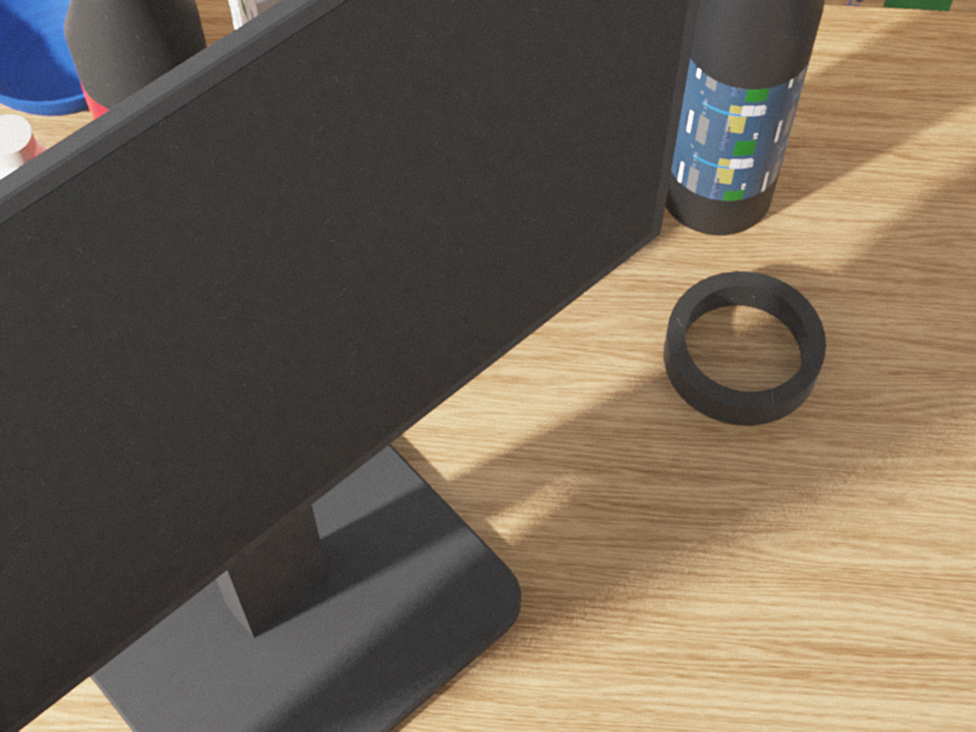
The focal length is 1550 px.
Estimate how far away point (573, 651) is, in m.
0.886
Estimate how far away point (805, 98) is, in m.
1.083
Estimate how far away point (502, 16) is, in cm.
59.2
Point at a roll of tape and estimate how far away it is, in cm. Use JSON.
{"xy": [767, 301], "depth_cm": 98.7}
